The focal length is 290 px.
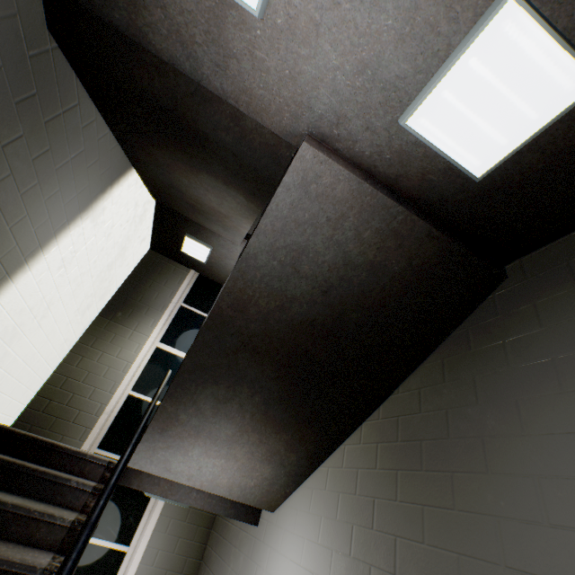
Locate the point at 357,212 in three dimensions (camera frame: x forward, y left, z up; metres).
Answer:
(1.62, -0.39, 0.42)

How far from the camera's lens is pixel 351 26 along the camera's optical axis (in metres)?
1.16

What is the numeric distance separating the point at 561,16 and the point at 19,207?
10.1 ft

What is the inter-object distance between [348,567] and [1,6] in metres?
3.58

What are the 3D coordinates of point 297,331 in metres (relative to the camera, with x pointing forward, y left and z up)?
(1.97, -0.07, -0.30)

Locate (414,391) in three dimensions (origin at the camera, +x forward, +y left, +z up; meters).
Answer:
(2.03, -0.90, -0.73)

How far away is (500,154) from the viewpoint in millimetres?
1334

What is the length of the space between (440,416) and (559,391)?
63 cm

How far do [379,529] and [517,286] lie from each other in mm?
1700

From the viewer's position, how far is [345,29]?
117 centimetres

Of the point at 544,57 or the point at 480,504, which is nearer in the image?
the point at 544,57

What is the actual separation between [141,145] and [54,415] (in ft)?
12.6

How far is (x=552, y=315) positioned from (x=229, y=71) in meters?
2.02

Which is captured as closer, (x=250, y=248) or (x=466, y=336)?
(x=250, y=248)

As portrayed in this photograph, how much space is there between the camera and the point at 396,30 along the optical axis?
3.73ft

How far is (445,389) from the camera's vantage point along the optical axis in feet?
5.97

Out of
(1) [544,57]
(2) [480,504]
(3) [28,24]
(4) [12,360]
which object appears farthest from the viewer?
(4) [12,360]

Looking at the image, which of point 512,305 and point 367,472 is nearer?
point 512,305

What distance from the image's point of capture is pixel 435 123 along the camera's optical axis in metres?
1.30

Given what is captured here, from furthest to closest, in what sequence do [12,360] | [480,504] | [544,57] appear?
[12,360] > [480,504] > [544,57]

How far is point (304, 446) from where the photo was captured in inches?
97.7

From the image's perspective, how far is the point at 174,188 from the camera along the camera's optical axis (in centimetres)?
339

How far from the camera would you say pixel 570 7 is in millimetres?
986
